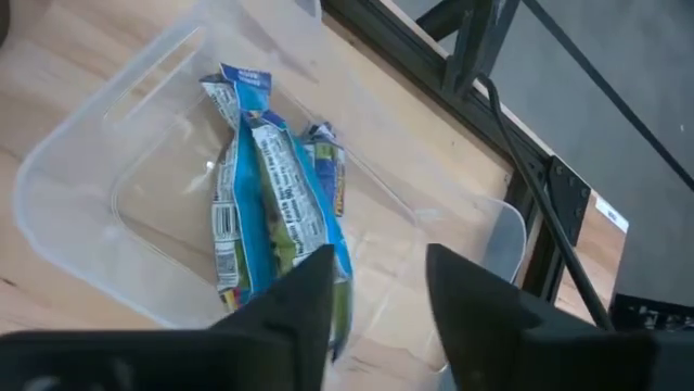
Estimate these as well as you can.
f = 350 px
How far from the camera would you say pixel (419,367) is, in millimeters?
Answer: From the viewpoint of this photo, pixel (419,367) is 264 millimeters away.
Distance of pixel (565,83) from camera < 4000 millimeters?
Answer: yes
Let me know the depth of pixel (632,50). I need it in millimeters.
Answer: Measured from the camera, pixel (632,50) is 2083 millimeters away.
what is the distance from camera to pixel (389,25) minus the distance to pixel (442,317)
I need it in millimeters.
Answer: The difference in camera distance, pixel (389,25) minus pixel (442,317), is 157 millimeters.
